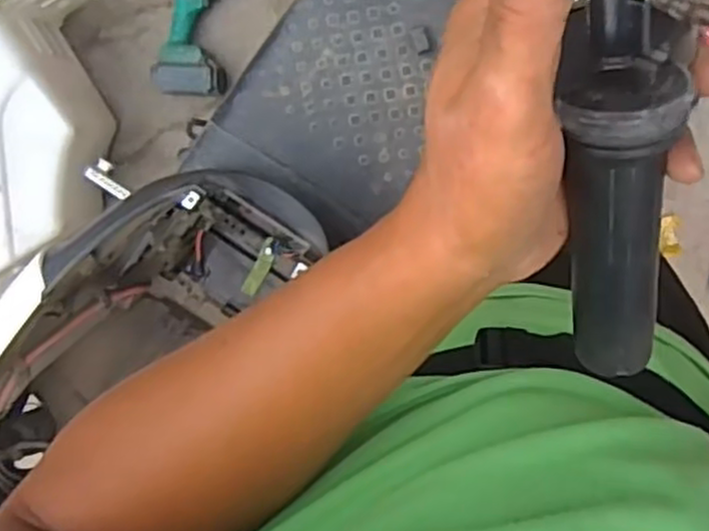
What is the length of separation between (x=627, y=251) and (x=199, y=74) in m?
1.11

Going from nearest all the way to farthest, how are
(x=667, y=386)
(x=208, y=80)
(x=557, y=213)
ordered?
(x=557, y=213)
(x=667, y=386)
(x=208, y=80)

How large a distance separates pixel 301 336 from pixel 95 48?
1215 mm

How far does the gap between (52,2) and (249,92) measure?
0.47 metres

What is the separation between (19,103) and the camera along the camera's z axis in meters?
1.16

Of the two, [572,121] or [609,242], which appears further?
[609,242]

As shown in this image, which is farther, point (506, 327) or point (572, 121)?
point (506, 327)

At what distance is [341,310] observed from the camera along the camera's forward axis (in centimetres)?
27.2

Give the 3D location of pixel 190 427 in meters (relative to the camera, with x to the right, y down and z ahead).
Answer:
(-0.063, 0.063, 0.300)

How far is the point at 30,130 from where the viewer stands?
3.830ft

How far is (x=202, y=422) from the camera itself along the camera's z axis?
29.9 centimetres

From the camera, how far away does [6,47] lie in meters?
1.13

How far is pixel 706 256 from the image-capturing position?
1.27 metres

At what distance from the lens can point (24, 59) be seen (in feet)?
3.73

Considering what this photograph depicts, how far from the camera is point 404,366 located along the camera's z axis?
30.0cm

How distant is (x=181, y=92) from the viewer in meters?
1.27

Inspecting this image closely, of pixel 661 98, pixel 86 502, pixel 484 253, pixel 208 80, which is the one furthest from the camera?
pixel 208 80

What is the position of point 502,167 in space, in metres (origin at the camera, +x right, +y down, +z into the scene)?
(0.044, -0.029, 0.213)

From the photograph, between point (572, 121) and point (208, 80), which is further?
point (208, 80)

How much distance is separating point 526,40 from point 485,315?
255 mm

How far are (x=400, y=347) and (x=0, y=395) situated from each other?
69.1 centimetres

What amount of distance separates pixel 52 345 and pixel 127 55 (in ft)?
2.14

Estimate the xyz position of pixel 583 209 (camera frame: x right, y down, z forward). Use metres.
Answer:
(0.085, -0.020, 0.260)
